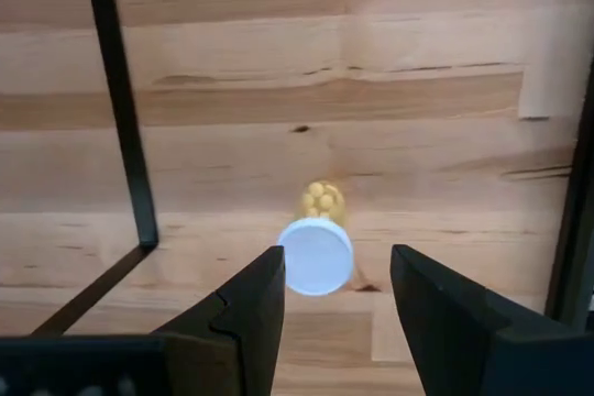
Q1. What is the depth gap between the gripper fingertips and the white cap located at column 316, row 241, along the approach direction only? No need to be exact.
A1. Roughly 1 centimetre.

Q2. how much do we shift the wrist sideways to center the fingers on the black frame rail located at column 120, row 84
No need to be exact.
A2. Left: 10 centimetres.

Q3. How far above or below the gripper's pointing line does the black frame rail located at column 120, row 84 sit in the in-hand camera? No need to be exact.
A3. Up: 5 centimetres.

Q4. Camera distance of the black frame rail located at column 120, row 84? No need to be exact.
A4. Roughly 17 centimetres.

